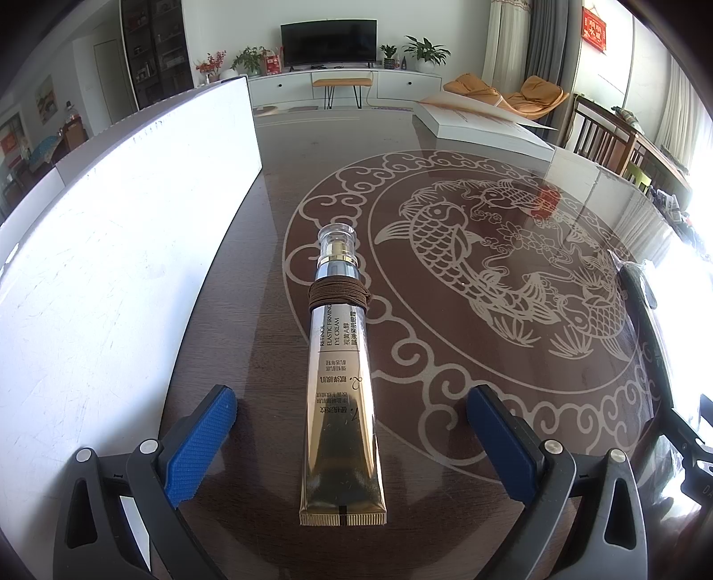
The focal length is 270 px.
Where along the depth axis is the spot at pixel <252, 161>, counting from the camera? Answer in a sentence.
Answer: Measured from the camera, the spot at pixel <252, 161> is 0.215 metres away.
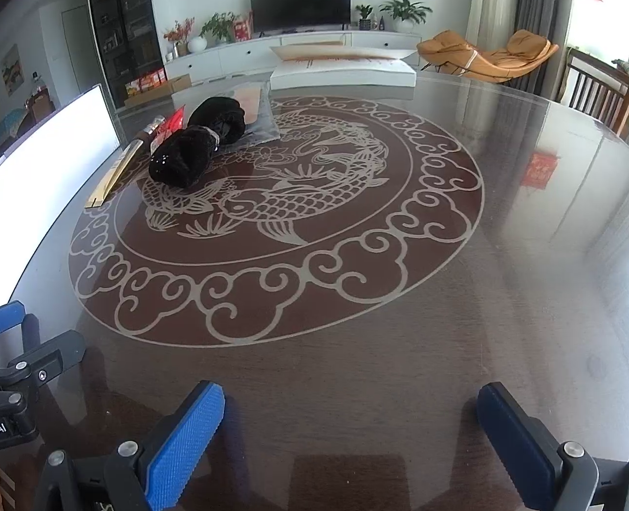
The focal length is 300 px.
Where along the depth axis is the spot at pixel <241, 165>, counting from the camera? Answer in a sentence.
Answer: Measured from the camera, the spot at pixel <241, 165> is 0.235 metres away.
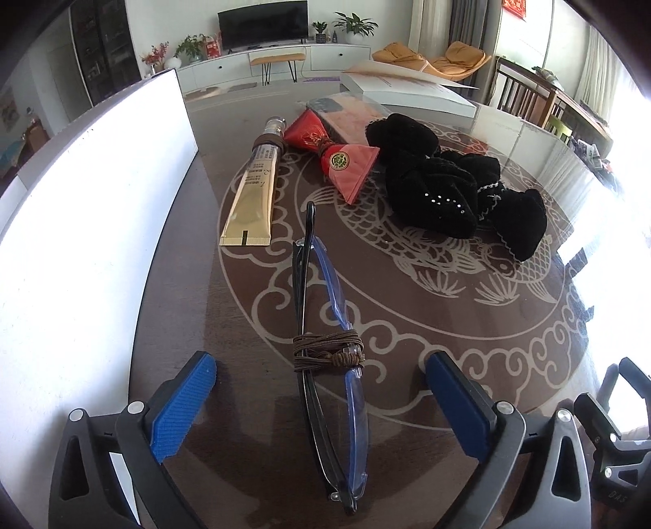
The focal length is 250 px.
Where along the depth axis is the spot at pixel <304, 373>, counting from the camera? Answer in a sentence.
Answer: Measured from the camera, the spot at pixel <304, 373> is 0.109 metres away.
